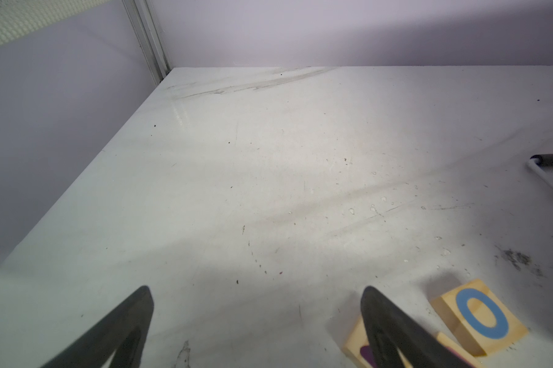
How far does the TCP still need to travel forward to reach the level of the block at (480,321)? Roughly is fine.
1 cm.
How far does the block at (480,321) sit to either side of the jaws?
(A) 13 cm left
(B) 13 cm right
B
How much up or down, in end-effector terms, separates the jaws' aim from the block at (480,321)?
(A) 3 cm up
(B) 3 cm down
B
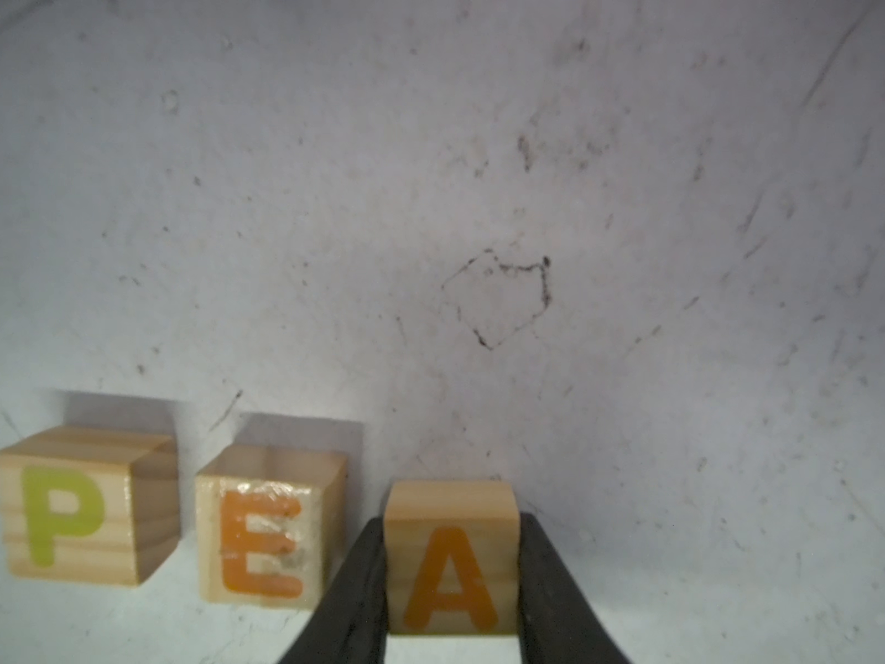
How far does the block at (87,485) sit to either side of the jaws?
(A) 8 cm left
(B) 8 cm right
A
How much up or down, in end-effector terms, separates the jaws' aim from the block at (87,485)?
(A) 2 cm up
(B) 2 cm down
A
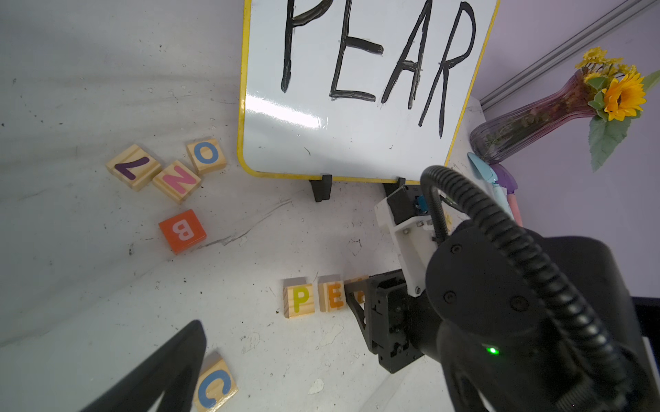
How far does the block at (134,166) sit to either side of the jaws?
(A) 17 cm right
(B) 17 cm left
B
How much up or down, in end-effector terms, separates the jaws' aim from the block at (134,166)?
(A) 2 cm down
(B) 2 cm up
B
